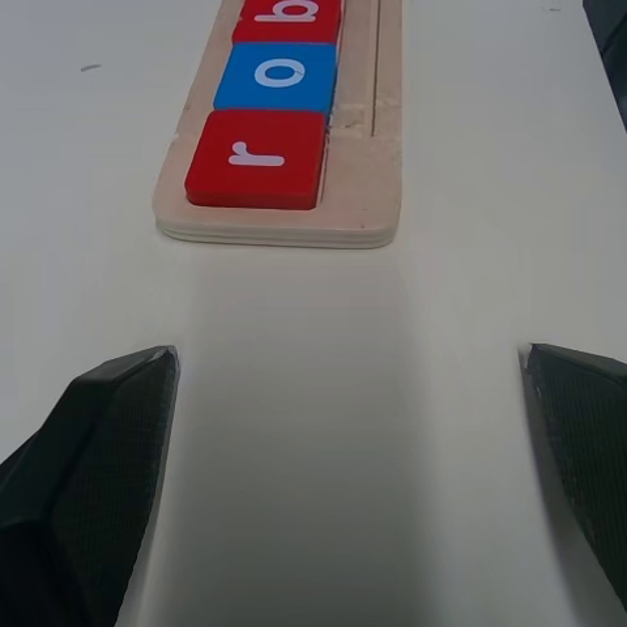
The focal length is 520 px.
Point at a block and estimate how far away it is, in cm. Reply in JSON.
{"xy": [256, 160], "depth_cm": 12.4}
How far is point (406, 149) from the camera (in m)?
0.139
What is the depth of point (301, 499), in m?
0.093
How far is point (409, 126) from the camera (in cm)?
14.4
